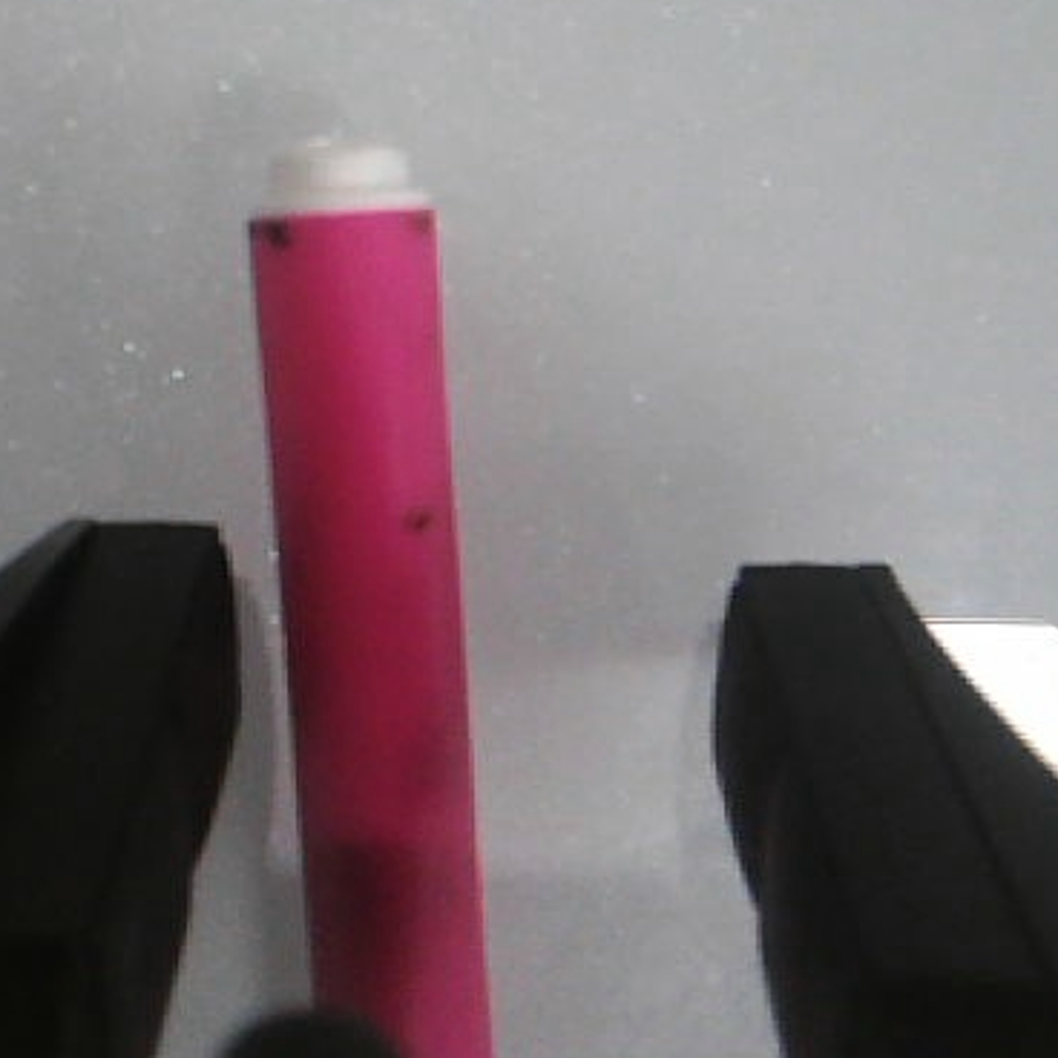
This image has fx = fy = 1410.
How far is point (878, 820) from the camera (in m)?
0.083
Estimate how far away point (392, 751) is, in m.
0.116
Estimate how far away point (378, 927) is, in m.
0.117
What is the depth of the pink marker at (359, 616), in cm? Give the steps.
Physical size ≈ 1.5 cm
Opposite edges: (282, 622), (463, 609)
Size in the image = √((463 − 282)² + (622 − 609)²) = 181 px
Distance = focal length × physical size ÷ size in the image = 1410 × 1.5 ÷ 181 = 11.7 cm
